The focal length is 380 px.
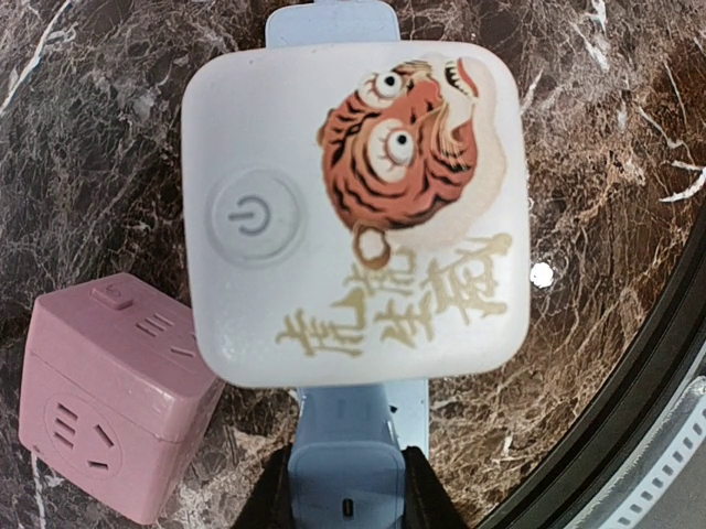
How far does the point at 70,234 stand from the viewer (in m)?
0.139

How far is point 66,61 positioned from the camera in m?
0.129

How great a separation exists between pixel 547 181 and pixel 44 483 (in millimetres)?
321

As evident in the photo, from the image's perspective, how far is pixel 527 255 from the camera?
5.6 cm

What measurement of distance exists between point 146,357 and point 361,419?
6.1cm

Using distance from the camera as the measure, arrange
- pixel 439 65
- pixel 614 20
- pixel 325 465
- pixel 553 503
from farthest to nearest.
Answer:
pixel 553 503, pixel 614 20, pixel 325 465, pixel 439 65

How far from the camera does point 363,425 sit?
0.271 ft

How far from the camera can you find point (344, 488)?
77 millimetres

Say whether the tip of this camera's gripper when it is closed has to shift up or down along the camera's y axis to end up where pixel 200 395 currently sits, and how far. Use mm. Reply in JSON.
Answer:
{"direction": "up", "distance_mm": 19}

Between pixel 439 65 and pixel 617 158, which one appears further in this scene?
pixel 617 158

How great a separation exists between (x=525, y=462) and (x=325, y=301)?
0.163 m

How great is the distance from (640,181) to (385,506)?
0.173 meters

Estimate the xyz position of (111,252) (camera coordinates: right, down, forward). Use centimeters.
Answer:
(-9.9, -0.6, 14.1)

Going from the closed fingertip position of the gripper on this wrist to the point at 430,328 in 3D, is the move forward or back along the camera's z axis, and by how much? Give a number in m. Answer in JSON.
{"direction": "back", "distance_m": 0.037}

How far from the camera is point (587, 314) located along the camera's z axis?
14.5 centimetres

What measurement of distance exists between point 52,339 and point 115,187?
7.7 centimetres

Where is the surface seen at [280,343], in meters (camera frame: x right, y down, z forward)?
(-0.010, 0.012, 0.056)

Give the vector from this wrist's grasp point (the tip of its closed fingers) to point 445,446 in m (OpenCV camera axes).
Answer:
(0.043, 0.027, 0.060)

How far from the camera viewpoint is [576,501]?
0.521 ft

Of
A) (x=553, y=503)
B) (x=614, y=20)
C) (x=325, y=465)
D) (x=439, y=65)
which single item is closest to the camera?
(x=439, y=65)

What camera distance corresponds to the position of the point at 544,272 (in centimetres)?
14.3

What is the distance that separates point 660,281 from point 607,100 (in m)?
0.092

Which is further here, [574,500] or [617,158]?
[574,500]

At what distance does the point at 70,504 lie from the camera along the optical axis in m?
0.158

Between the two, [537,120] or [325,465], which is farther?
[537,120]

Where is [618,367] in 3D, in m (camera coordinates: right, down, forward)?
(0.136, 0.050, 0.149)

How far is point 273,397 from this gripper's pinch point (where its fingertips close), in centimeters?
6.4
